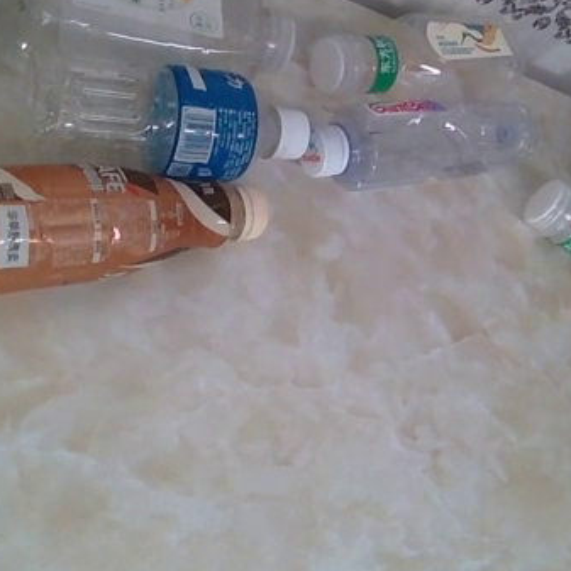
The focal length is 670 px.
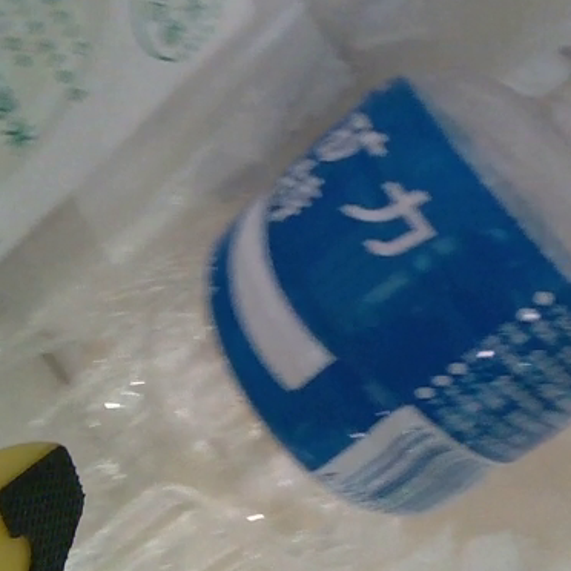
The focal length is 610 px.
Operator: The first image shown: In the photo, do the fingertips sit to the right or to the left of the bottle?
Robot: left
